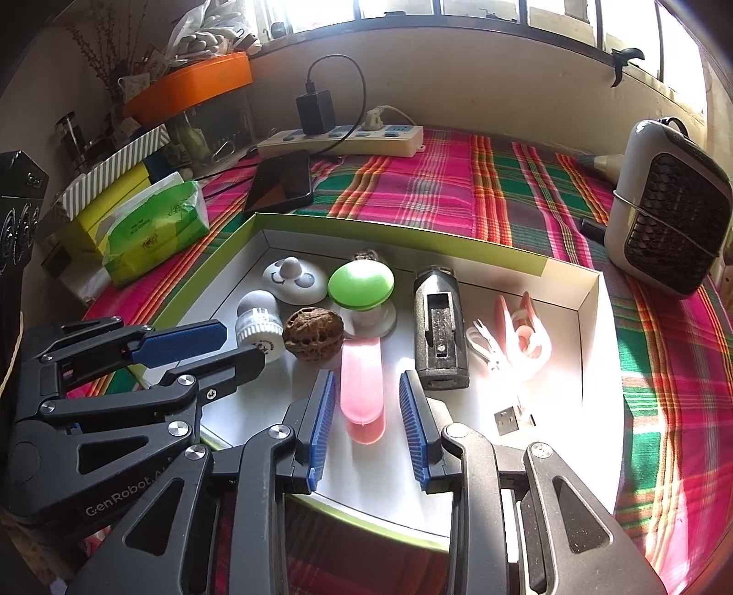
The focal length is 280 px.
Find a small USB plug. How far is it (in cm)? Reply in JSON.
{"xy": [508, 420], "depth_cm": 10.9}
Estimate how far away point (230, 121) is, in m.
0.423
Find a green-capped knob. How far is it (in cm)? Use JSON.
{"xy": [362, 283], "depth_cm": 14.0}
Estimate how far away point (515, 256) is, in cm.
14.1
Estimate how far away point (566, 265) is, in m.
0.128
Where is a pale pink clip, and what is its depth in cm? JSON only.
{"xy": [524, 332], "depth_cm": 12.8}
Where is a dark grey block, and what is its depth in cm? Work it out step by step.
Position in the image: (440, 329)
Endpoints: (415, 330), (464, 327)
Apparent size = √((464 - 415)² + (330 - 327)²) = 49 px
True size ≈ 2.4 cm
Depth = focal length · true size / apparent size = 280 · 2.4 / 49 = 13.7 cm
